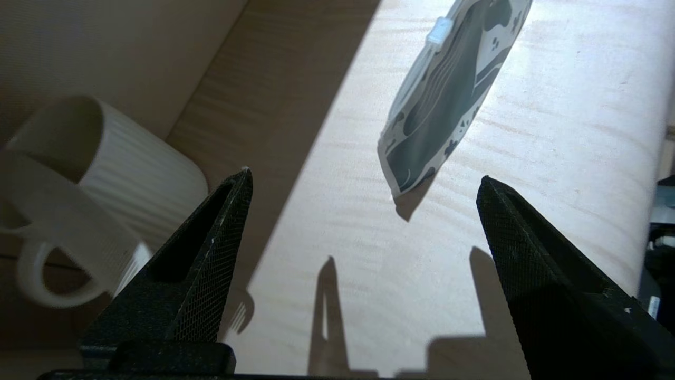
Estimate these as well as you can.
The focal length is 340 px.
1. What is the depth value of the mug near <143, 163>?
Approx. 8.6 in.
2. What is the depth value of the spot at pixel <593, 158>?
Approx. 7.7 in.
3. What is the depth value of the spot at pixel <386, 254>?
Approx. 8.2 in.
